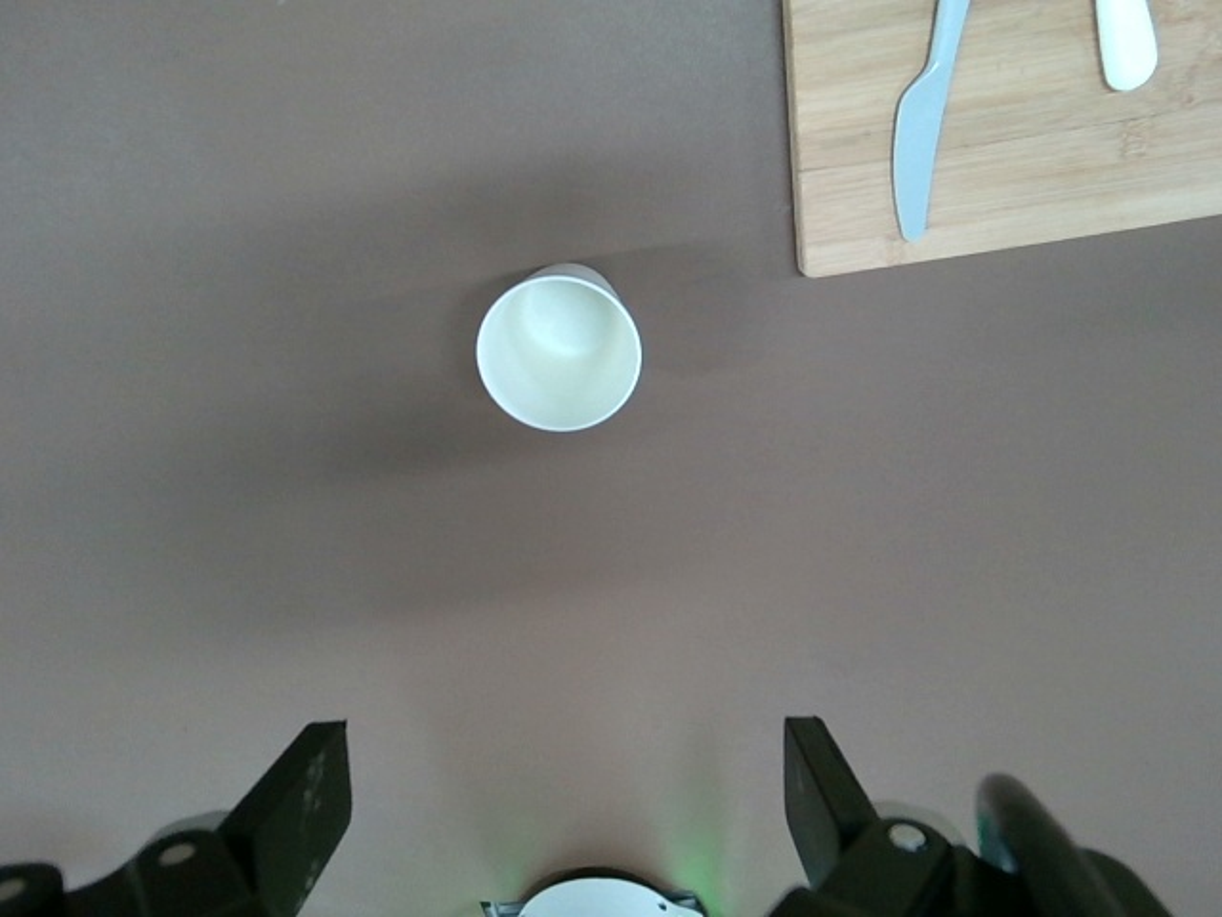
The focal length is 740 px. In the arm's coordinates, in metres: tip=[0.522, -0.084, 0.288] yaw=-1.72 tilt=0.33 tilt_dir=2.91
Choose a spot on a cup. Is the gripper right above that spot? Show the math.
Cup: pixel (558, 344)
Spot straight below the gripper: (601, 373)
Offset right in the image ≈ -0.026 m
Offset up in the image ≈ 0.004 m
Image right, in the arm's axes = (cos(yaw), sin(yaw)) = (cos(-1.72), sin(-1.72)) = (-0.149, -0.989)
Image up, in the arm's axes = (-sin(yaw), cos(yaw)) = (0.989, -0.149)
Move = offset right · image right + offset up · image up = -0.026 · (-0.149, -0.989) + 0.004 · (0.989, -0.149) = (0.008, 0.025) m
Target = tip + move = (0.522, -0.084) + (0.008, 0.025) = (0.530, -0.059) m
Length of the move = √(0.008² + 0.025²) = 0.026 m
Lined up (within 0.02 m)? 0.026 ≥ 0.02, so no
